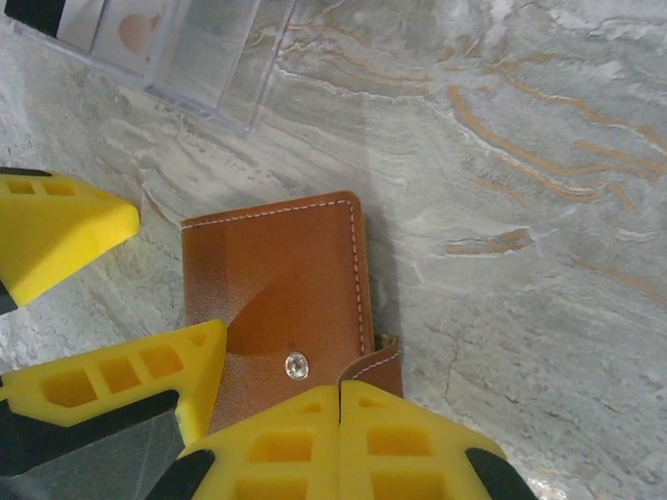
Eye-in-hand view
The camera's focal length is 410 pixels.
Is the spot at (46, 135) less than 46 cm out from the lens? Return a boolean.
true
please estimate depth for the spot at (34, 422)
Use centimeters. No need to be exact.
roughly 9 cm
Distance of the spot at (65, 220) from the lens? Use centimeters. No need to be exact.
roughly 16 cm
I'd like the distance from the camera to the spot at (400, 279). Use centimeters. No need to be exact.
roughly 13 cm
